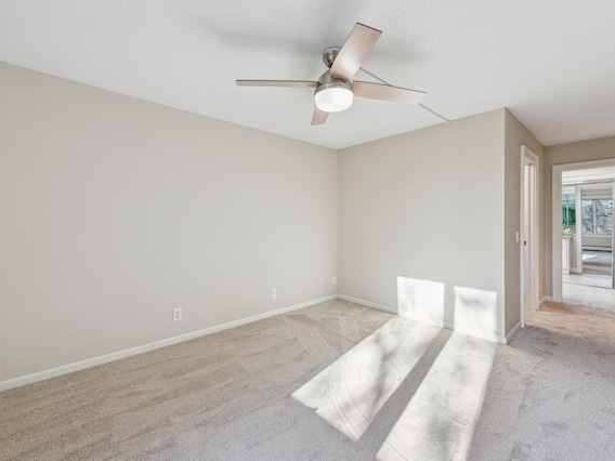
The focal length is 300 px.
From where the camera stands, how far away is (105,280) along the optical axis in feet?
8.88

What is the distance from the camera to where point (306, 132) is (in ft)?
12.8

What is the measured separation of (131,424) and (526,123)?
4.84 meters

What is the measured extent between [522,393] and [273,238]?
2.96m

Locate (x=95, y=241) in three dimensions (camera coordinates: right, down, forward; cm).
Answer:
(-189, 10, 265)

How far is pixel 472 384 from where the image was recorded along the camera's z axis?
2.29 meters

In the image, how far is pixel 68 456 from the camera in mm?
1637

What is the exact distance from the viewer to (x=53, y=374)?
2443 millimetres

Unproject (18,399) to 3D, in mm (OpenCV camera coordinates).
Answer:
(-2070, 1215, 2144)

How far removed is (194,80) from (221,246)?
1755 millimetres

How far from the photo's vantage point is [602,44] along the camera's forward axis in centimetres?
194

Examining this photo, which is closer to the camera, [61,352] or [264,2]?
[264,2]

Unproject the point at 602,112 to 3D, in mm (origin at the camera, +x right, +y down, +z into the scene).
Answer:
(3183, -1280, 3146)

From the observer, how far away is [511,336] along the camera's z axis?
10.4 ft

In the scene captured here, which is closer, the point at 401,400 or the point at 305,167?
the point at 401,400

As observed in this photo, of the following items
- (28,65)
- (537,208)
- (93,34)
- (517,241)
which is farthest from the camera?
(537,208)

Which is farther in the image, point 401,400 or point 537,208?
point 537,208

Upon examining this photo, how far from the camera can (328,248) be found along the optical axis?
4746 mm

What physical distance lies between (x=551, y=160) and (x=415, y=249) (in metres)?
2.92

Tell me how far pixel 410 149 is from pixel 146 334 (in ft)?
12.2

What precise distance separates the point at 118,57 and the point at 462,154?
3.38 metres

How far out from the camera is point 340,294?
4842 millimetres

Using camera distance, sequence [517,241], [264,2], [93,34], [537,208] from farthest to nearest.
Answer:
[537,208], [517,241], [93,34], [264,2]
